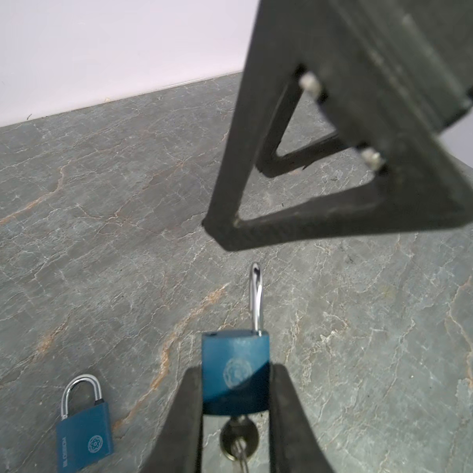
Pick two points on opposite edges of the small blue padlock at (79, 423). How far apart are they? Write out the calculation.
Real size ≈ 4.0 cm
Opposite edges: (57, 425), (109, 421)
Apparent size = √((109 - 57)² + (425 - 421)²) = 52 px
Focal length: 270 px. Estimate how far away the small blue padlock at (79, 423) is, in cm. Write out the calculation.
Depth = focal length × real size / apparent size = 270 × 4.0 / 52 = 20.8 cm
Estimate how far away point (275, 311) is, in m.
0.29
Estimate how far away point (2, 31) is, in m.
0.39
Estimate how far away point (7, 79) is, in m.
0.42
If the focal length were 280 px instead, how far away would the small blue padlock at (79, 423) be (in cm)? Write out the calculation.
Depth = focal length × real size / apparent size = 280 × 4.0 / 52 = 21.5 cm
